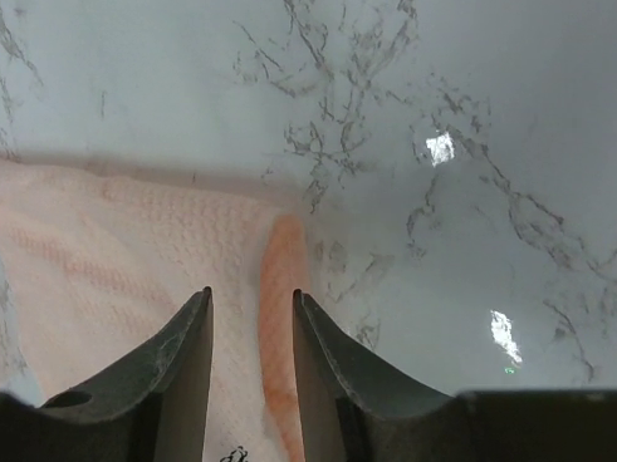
Looking at the gripper, is the towel seen at 104,255 off to its left or its right? Answer: left
How far off is the towel seen at 104,255 from whoever took this picture, in inches? Leave out the unit. Answer: 9.7
